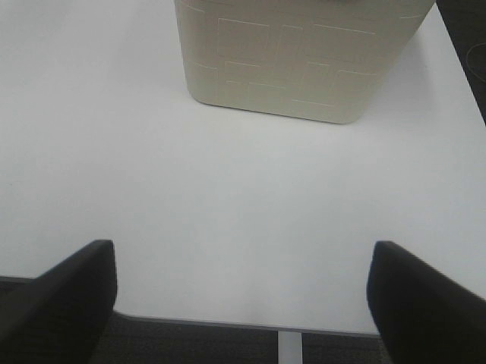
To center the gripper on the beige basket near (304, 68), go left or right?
Right
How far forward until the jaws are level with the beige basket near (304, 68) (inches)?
11.5 inches
